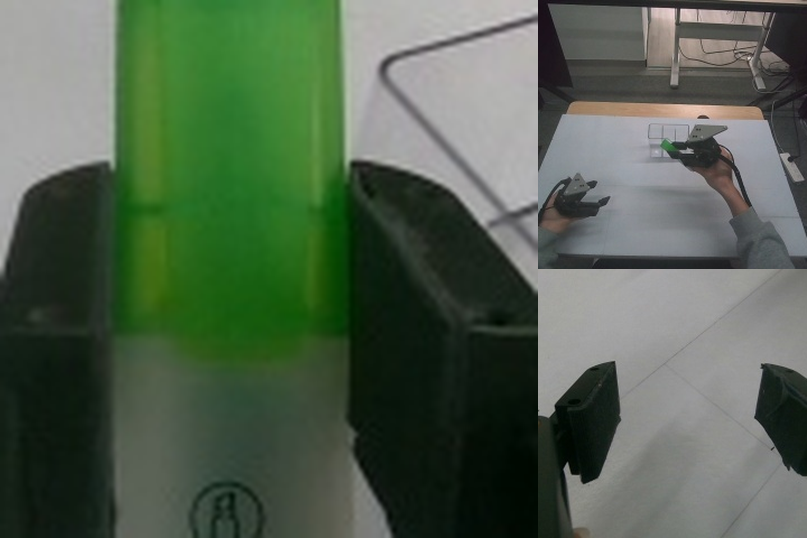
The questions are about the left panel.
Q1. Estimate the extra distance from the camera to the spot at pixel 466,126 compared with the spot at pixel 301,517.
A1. Close to 9.3 inches.

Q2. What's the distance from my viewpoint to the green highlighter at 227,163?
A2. 3.3 inches or so.

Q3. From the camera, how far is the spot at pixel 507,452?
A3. About 2.9 inches from the camera.

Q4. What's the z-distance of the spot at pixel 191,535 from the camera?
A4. Approximately 3.2 inches.

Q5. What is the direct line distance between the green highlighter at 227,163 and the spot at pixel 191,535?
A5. approx 1.2 inches

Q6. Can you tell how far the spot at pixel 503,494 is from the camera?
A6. I'd say 3.0 inches.

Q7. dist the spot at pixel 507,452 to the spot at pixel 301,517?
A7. Straight line: 0.7 inches.

